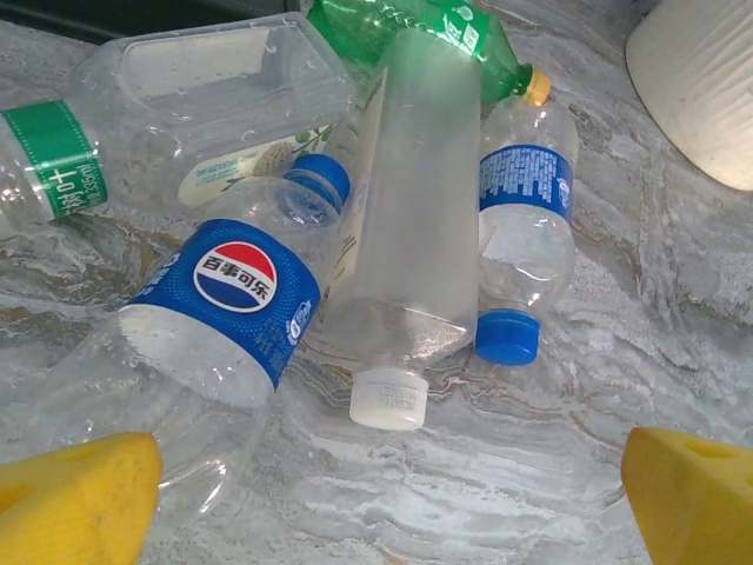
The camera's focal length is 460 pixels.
A hand sweeping in sideways from the right side of the frame would come level with which one first, the frosted square-sided bottle located at (412, 225) or the glossy Pepsi-labelled bottle located at (237, 300)?
Answer: The frosted square-sided bottle
Suppose the frosted square-sided bottle located at (412, 225) leans over sideways onto the slim blue-capped bottle located at (528, 225). Which side of the frosted square-sided bottle located at (412, 225) should be propped, left or right, camera's view?
Answer: Right
Counting everything to the gripper's left as seen by the camera, is the slim blue-capped bottle located at (528, 225) one of the things counted?
Answer: No
If the two objects switched spots, which would shift right in the camera's view, the green bottle located at (406, 21) or the glossy Pepsi-labelled bottle located at (237, 300)?
Answer: The glossy Pepsi-labelled bottle
